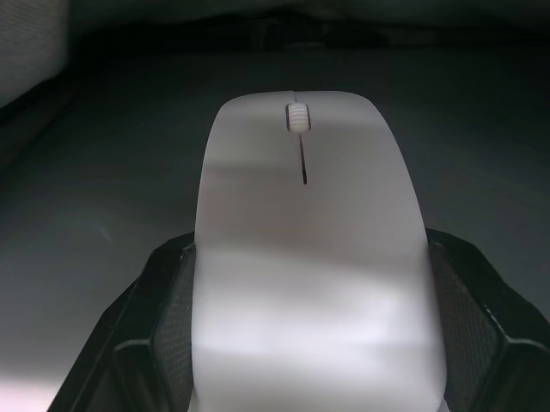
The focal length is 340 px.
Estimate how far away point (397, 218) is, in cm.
8.2
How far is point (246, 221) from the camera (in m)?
0.081
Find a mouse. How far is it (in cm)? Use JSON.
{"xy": [315, 317], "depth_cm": 7.1}
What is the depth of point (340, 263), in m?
0.076
